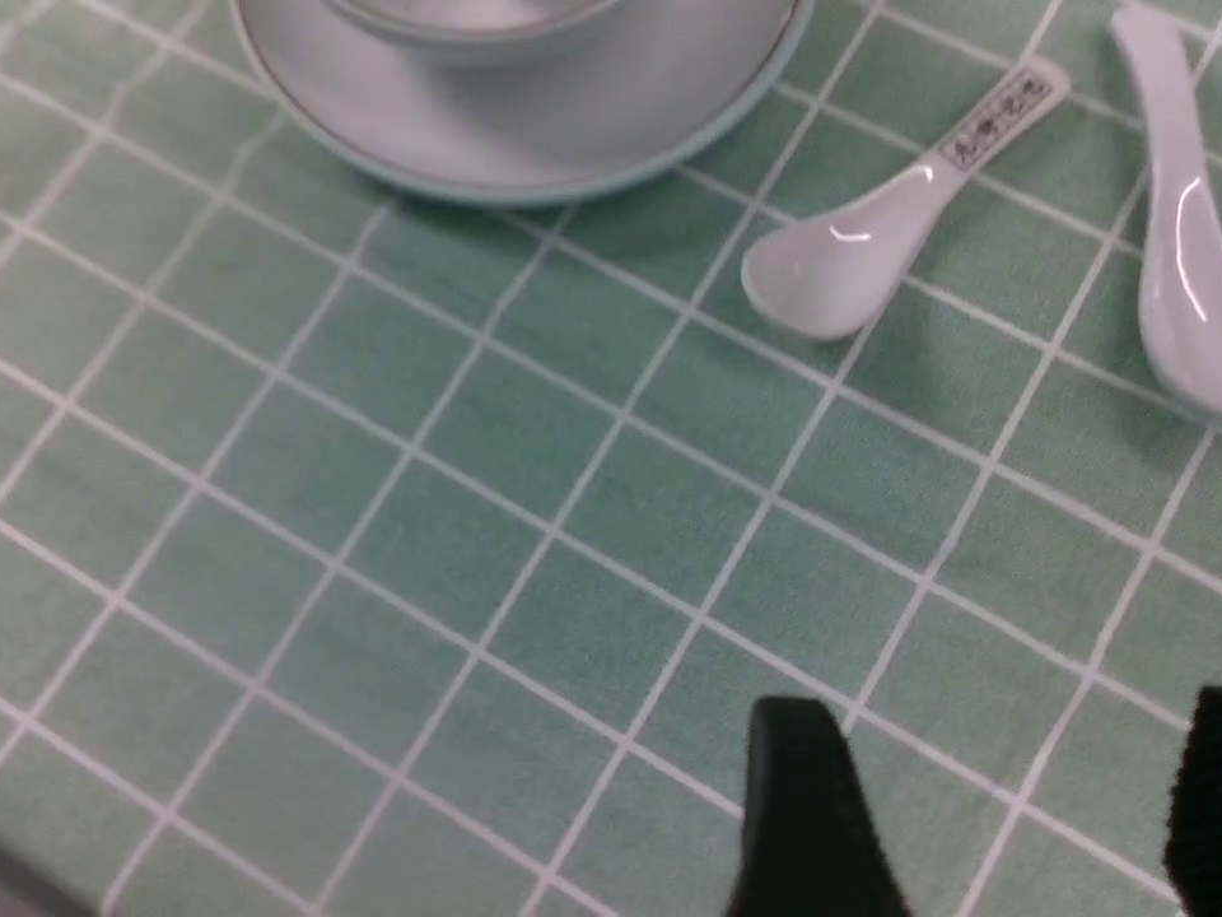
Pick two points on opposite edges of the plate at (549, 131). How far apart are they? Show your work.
Real size ≈ 14.3 cm
Opposite edges: (284, 103), (758, 103)
Apparent size = 758 - 284 = 474 px
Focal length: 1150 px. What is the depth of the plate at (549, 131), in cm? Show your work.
Distance = focal length × real size / apparent size = 1150 × 14.3 / 474 = 34.7 cm
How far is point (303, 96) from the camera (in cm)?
35.5
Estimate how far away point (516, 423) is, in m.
0.338
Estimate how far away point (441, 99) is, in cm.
36.0
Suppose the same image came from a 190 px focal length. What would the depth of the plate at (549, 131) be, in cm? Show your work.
Distance = focal length × real size / apparent size = 190 × 14.3 / 474 = 5.7 cm
